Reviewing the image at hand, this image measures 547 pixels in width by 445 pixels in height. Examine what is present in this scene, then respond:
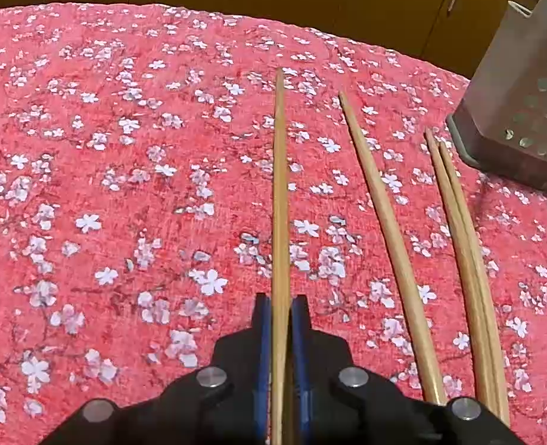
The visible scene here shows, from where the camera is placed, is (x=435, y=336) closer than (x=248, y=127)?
Yes

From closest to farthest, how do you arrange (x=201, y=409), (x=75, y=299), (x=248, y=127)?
1. (x=201, y=409)
2. (x=75, y=299)
3. (x=248, y=127)

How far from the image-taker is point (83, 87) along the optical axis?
0.631 feet

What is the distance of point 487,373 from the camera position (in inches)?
4.77

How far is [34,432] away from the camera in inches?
3.33

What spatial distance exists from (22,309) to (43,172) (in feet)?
0.230

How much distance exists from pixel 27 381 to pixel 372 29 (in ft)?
4.596

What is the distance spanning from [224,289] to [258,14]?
1.275m

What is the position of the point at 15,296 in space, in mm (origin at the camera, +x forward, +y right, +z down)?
(111, -97, 28)

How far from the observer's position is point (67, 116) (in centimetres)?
17.4

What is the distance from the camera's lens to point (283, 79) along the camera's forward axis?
232 mm

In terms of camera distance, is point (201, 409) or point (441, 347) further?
point (441, 347)

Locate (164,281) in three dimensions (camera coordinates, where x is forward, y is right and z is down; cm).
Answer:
(12.9, -4.0, 2.2)

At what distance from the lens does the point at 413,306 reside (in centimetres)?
13.9

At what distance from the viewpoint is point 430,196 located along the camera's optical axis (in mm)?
188

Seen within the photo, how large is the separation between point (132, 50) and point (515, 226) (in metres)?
0.280

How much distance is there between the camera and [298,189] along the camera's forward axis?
172mm

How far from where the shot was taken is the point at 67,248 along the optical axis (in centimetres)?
12.8

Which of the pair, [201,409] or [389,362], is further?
[389,362]

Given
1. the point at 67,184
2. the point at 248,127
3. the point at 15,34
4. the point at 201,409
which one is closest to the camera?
the point at 201,409

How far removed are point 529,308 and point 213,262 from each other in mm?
158

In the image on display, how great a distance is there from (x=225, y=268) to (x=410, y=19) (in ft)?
4.455

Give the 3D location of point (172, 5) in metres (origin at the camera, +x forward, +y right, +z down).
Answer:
(1.112, -0.365, -0.776)
